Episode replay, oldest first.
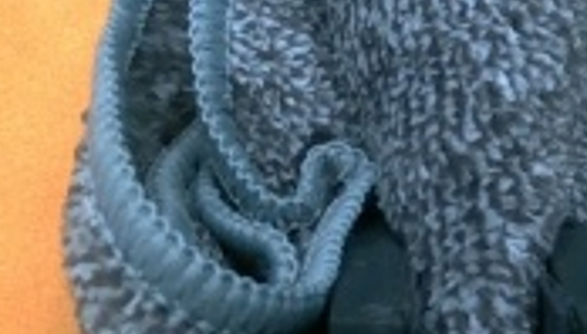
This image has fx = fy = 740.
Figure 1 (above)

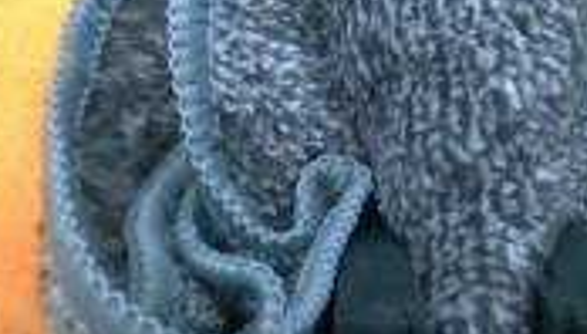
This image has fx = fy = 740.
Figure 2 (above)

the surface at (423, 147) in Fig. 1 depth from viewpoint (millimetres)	86
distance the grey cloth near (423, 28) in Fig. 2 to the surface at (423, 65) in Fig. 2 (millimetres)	4
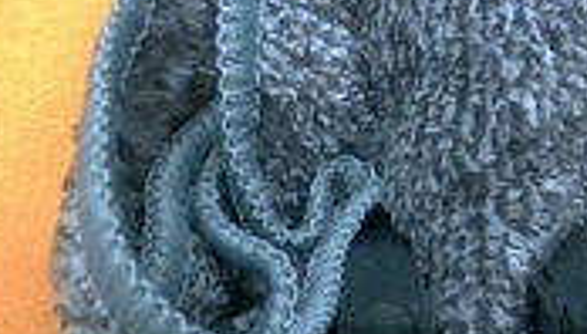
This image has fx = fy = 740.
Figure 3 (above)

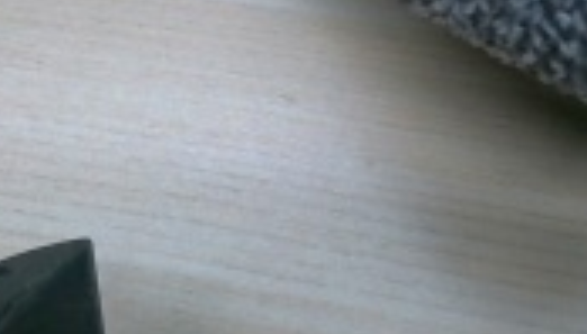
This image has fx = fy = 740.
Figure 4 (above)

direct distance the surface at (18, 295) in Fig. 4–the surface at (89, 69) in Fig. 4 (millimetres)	65
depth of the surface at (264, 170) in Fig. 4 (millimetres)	115
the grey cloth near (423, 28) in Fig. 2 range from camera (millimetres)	88
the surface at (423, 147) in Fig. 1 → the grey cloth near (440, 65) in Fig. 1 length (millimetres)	10
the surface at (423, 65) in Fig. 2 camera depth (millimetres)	87
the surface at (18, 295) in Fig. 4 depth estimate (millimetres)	71
